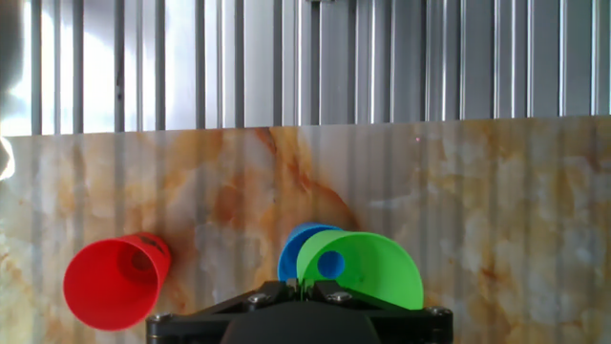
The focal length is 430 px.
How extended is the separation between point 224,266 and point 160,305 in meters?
0.075

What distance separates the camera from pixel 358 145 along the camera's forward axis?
1.515 feet

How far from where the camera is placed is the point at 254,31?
1.477ft

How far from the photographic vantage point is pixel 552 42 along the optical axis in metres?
0.484

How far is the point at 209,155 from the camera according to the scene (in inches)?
17.54

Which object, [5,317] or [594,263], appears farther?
[594,263]

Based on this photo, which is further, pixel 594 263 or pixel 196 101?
pixel 594 263

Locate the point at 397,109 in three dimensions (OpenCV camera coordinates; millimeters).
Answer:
(97, -63, 467)

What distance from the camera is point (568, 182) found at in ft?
1.596

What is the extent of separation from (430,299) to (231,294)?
0.703 feet

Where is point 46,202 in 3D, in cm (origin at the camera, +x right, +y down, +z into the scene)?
(-26.0, 3.4, 43.0)

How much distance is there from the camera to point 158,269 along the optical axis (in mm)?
355

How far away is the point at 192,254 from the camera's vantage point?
1.459ft

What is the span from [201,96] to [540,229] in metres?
0.397

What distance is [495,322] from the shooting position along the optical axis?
0.479 m

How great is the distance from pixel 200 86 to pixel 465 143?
290 millimetres

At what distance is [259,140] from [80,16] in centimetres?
21.5

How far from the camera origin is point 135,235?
1.284 ft

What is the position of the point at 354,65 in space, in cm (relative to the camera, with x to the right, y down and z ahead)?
(5.0, -11.0, 46.2)

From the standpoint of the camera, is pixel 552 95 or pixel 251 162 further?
pixel 552 95

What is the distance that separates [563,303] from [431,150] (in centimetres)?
23.1
